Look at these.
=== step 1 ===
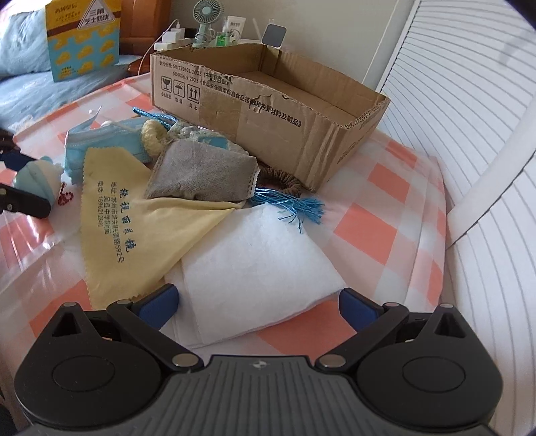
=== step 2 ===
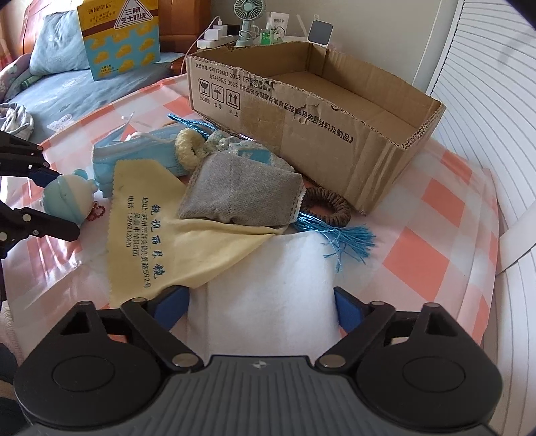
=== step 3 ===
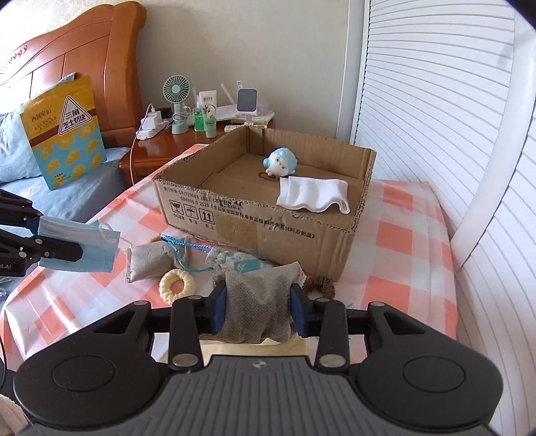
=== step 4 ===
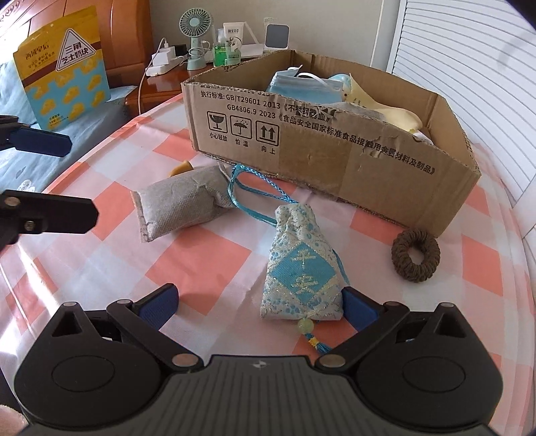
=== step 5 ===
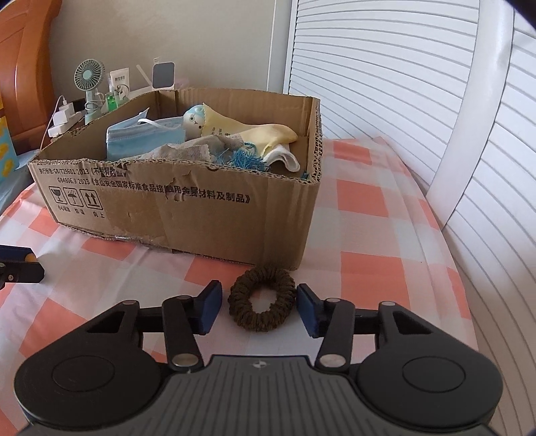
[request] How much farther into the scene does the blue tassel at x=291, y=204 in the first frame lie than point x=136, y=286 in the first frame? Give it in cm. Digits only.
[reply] 6.2
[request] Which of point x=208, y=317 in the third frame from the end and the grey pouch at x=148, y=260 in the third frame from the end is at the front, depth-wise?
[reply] point x=208, y=317 in the third frame from the end
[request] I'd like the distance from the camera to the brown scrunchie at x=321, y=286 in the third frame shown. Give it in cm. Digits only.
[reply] 25.1
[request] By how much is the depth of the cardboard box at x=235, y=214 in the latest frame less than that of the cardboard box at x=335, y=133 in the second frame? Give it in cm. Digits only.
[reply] 2.3
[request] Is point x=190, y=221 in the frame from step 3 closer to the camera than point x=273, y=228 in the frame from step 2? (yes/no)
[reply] No
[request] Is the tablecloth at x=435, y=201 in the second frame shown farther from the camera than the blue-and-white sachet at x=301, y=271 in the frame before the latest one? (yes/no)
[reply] Yes
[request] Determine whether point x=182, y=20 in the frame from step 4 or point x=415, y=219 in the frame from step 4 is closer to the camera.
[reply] point x=415, y=219 in the frame from step 4
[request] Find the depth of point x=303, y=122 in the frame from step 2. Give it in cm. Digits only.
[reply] 18.1
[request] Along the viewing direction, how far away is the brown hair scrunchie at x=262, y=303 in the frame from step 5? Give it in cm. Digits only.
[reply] 15.5
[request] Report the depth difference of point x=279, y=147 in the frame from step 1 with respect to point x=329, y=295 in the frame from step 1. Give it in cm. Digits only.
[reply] 6.5
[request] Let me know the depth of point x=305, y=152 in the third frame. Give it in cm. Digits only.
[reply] 43.7
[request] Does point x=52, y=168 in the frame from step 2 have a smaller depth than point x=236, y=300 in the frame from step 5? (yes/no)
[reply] No
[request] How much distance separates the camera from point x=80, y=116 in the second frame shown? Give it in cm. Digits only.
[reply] 45.0
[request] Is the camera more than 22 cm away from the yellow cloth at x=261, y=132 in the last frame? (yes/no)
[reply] Yes
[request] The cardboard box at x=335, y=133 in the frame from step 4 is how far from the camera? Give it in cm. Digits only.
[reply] 15.7
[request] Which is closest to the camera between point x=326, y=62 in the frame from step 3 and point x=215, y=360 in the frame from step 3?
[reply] point x=215, y=360 in the frame from step 3
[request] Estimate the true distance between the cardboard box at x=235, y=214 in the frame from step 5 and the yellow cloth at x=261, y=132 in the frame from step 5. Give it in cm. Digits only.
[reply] 17.0
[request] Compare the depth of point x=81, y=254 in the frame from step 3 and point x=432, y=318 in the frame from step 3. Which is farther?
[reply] point x=432, y=318 in the frame from step 3
